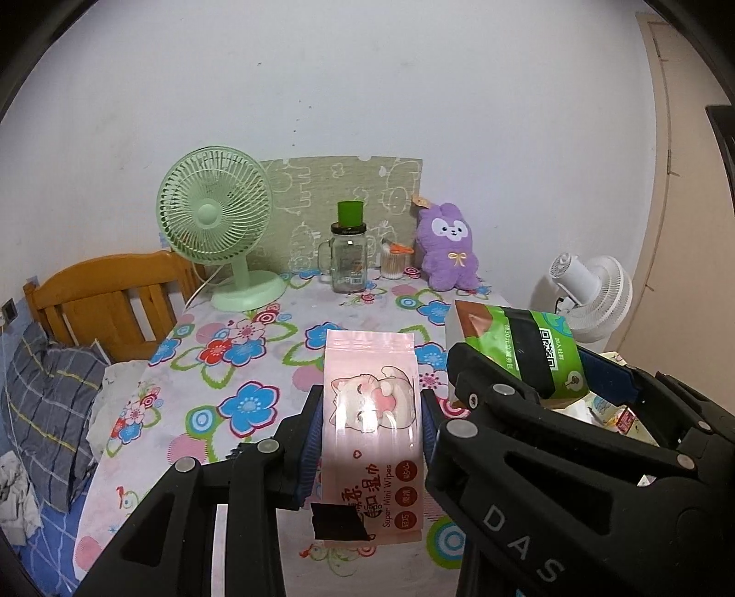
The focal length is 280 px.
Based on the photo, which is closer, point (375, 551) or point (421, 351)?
point (375, 551)

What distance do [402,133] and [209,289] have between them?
1.950ft

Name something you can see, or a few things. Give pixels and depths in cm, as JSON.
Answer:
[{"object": "green desk fan", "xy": [216, 225], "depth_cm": 39.3}, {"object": "purple plush rabbit", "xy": [447, 248], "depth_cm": 59.3}, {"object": "cotton swab cup", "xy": [394, 262], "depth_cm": 63.9}, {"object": "flowered table", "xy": [239, 368], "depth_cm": 38.9}, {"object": "green cap", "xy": [351, 214], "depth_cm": 52.0}]

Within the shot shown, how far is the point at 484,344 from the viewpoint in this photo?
0.122 metres

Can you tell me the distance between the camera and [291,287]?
61.5 centimetres

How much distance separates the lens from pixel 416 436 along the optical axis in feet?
0.335

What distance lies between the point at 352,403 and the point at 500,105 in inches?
31.47

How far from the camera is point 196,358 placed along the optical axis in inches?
15.81

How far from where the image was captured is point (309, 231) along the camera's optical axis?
652mm

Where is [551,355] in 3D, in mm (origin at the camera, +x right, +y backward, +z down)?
(88, -118, 17)

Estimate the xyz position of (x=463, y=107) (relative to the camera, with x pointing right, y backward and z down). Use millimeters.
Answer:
(230, -521, -527)

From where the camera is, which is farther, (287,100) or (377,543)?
(287,100)

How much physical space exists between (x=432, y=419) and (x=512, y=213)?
2.579ft

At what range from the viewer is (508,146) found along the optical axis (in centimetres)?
58.3

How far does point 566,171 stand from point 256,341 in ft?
3.134

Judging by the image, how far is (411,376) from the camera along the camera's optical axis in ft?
0.375

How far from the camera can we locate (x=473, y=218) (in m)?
0.686

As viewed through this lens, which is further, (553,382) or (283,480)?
(553,382)
